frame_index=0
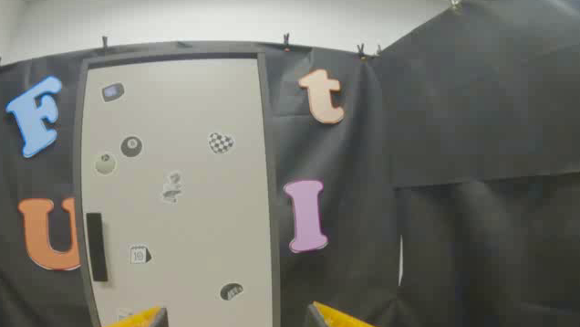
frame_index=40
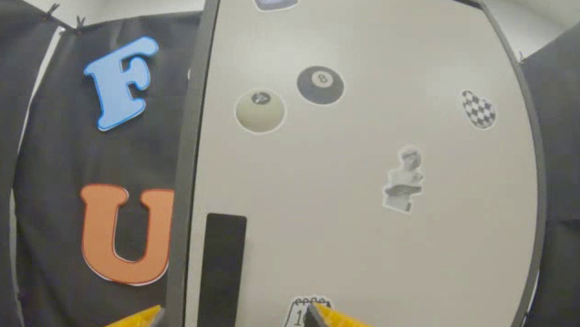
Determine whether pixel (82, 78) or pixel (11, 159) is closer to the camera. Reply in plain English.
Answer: Between pixel (82, 78) and pixel (11, 159), the lens is nearest to pixel (11, 159).
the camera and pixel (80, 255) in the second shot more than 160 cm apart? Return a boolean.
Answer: false
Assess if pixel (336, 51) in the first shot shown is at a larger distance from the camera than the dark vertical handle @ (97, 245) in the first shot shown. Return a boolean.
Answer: true
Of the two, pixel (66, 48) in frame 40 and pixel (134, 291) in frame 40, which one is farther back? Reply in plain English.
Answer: Checking pixel (66, 48) in frame 40 against pixel (134, 291) in frame 40, the farther from the camera turns out to be pixel (66, 48) in frame 40.
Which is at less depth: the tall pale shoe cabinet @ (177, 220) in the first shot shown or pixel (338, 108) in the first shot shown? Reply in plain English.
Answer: Between the tall pale shoe cabinet @ (177, 220) in the first shot shown and pixel (338, 108) in the first shot shown, the one more in the foreground is the tall pale shoe cabinet @ (177, 220) in the first shot shown.
